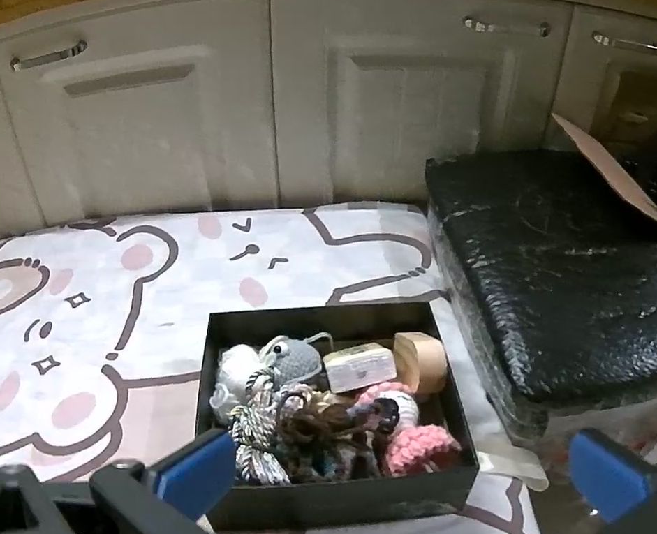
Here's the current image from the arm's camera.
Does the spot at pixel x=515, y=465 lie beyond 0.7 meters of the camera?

no

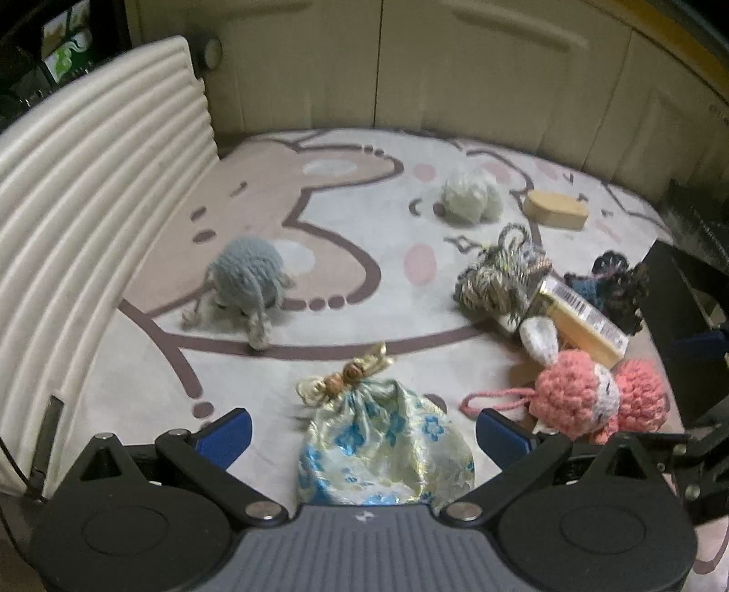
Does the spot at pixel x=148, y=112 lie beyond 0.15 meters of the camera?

yes

